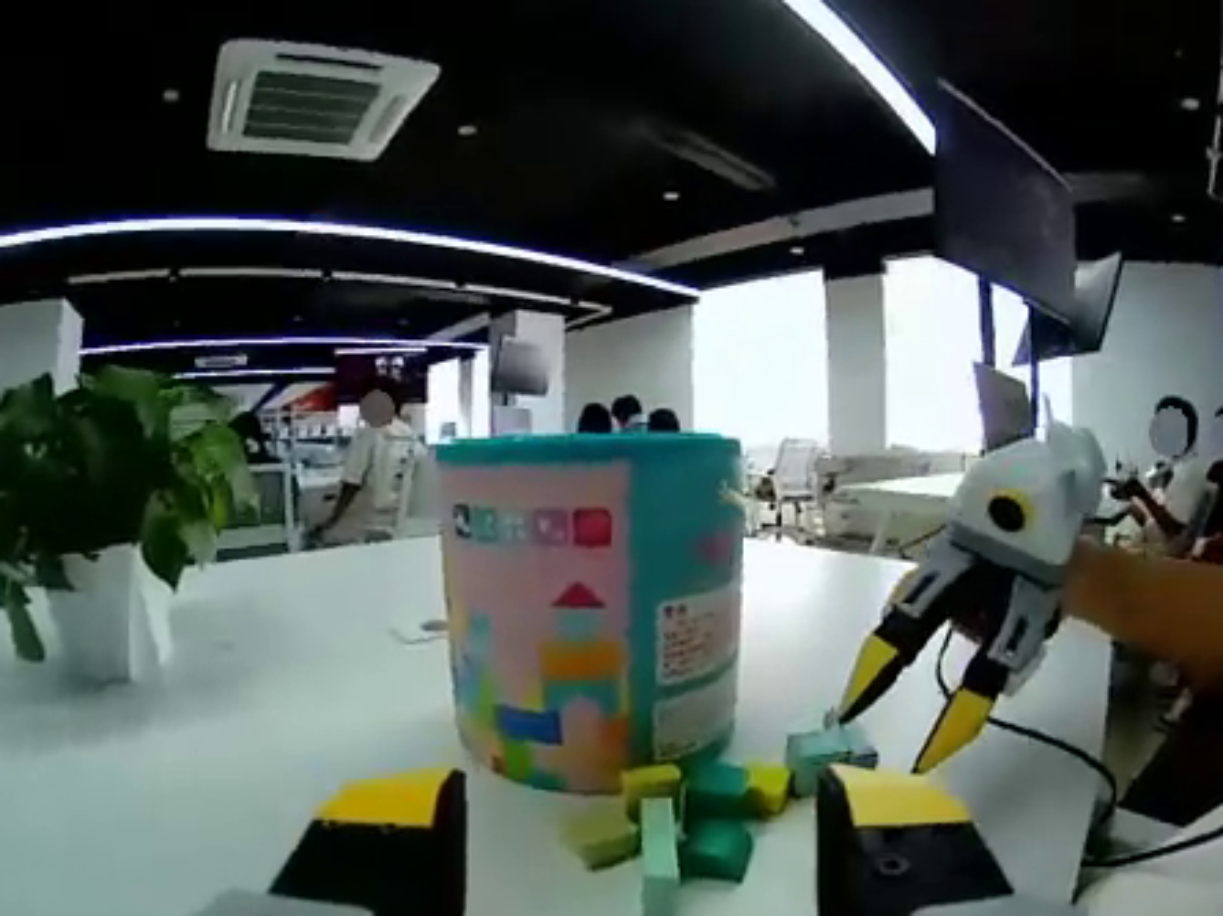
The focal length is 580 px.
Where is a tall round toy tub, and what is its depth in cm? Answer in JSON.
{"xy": [593, 544], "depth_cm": 28.9}
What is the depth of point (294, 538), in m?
2.51
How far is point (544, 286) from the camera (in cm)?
596.4
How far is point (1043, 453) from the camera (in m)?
0.25
